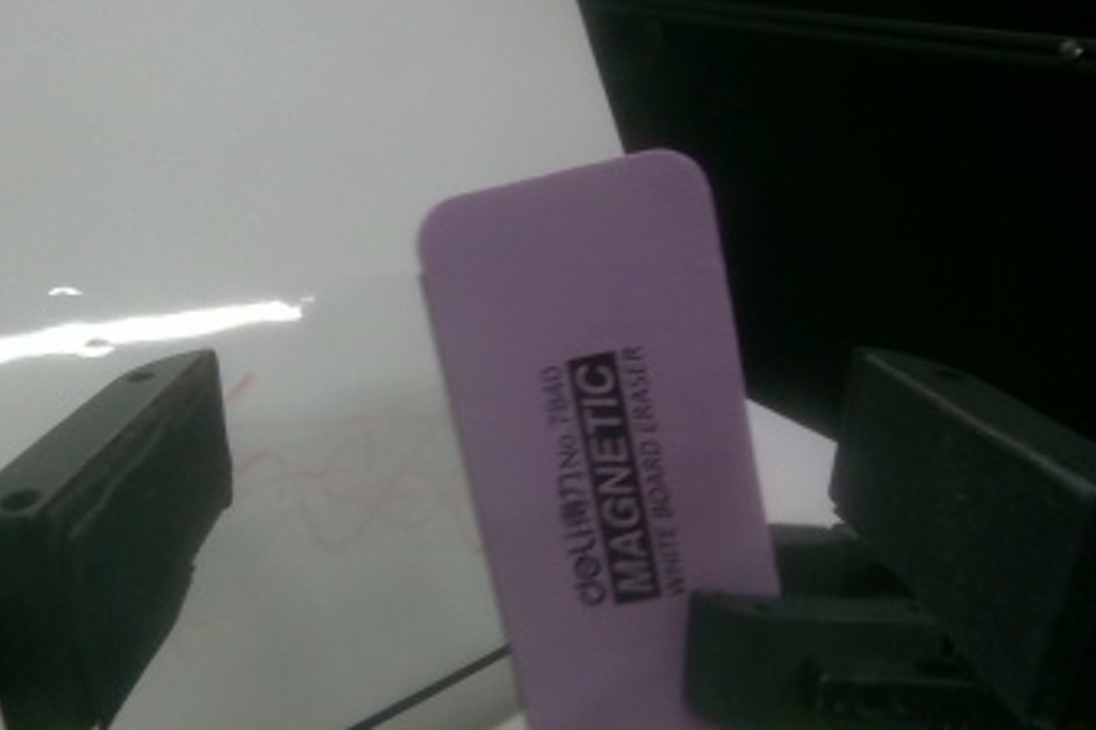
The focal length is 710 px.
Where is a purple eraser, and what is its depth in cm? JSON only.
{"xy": [574, 279], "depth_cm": 11.8}
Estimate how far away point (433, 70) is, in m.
0.286
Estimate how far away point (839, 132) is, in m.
1.247
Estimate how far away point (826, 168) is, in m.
1.280
